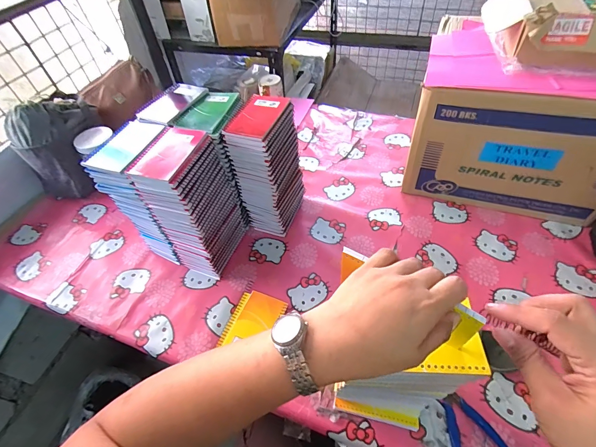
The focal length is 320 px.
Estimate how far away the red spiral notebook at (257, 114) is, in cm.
61.2
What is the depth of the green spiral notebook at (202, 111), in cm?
64.2
